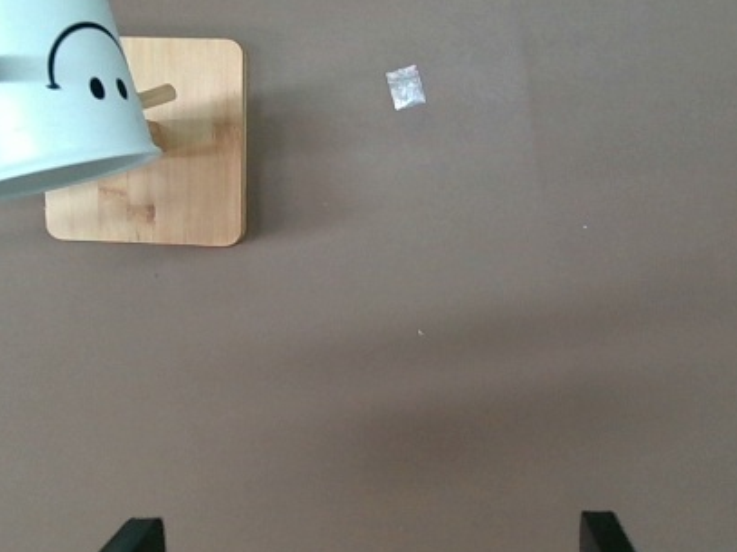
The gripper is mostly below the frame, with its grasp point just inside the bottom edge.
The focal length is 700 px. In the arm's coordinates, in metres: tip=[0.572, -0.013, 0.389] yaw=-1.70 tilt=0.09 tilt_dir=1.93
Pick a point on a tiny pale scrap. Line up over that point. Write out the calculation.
Tiny pale scrap: at (404, 87)
Where the gripper would land: (447, 279)
Gap right in the image: about -0.030 m
Gap up in the image: about 0.149 m
Image right, in the arm's axes = (cos(yaw), sin(yaw)) = (cos(-1.70), sin(-1.70)) = (-0.129, -0.992)
Image up, in the arm's axes = (-sin(yaw), cos(yaw)) = (0.992, -0.129)
Move = gap right * image right + gap up * image up = -0.030 * (-0.129, -0.992) + 0.149 * (0.992, -0.129) = (0.152, 0.011) m
Goal = tip + move = (0.572, -0.013) + (0.152, 0.011) = (0.724, -0.002) m
Distance to move = sqrt(0.152^2 + 0.011^2) = 0.152 m
Already lined up (within 0.02 m)? 0.152 >= 0.02, so no
